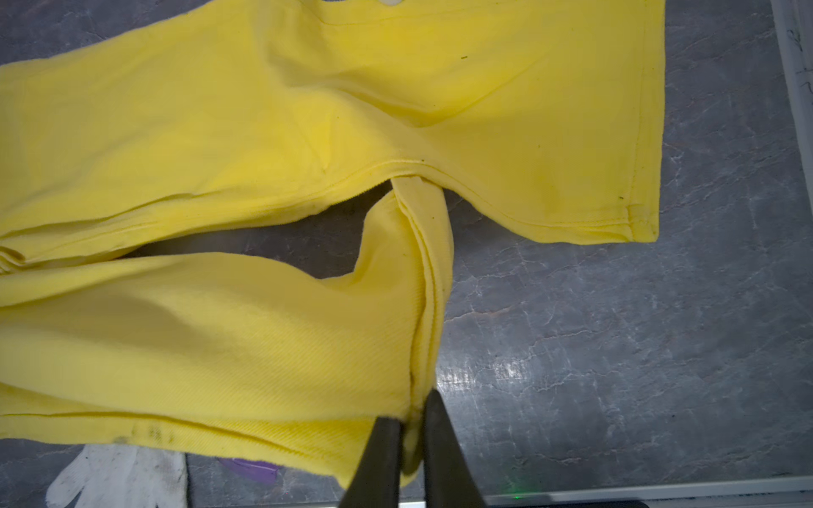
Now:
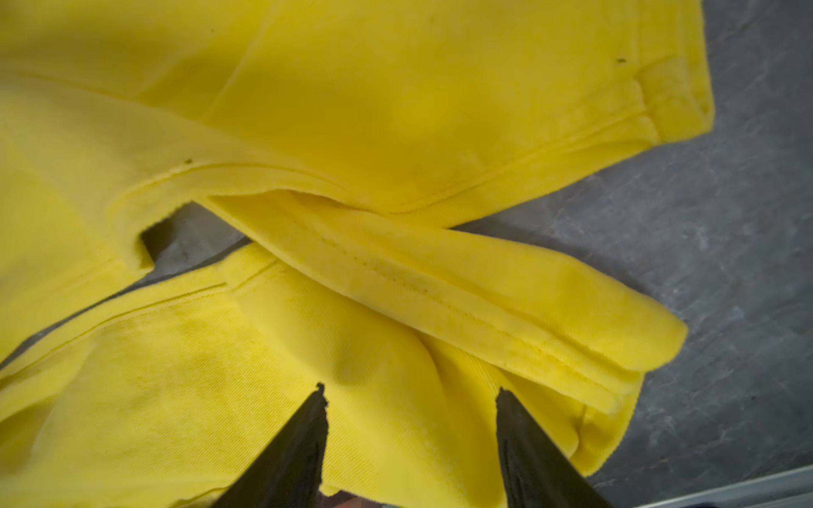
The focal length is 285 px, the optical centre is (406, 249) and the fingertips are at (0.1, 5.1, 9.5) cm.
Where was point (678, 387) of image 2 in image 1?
[630, 395]
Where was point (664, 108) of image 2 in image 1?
[636, 225]
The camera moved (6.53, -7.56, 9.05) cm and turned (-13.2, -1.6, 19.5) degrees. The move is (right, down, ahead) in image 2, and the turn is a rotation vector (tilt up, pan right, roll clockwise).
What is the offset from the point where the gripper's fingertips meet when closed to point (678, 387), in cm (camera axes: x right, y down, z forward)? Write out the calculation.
Same point in image 1: (630, 395)
Lens distortion: small
Without the rotation = (630, 395) rotated by (13.2, 1.6, -19.5) degrees = (654, 244)
Parallax in y = 244 − 387 = -143 px
Pixels from centre = 244 − 249 = -5 px
Depth = (focal length × move down − pixels from centre × move ahead) / parallax = (285 × (-7.56) − (-5) × 9.05) / (-143) = (-2154.6 − (-45.25)) / (-143) = -2109.35 / (-143) = 14.8 cm
Right of the camera ≈ 14.2 cm
Down from the camera ≈ 6.7 cm
From the fingertips = (right, down, depth) − fingertips = (14.2, 6.7, 14.8) − (0.1, 5.1, 9.5) = (14.1, 1.6, 5.3) cm
Between the fingers? no
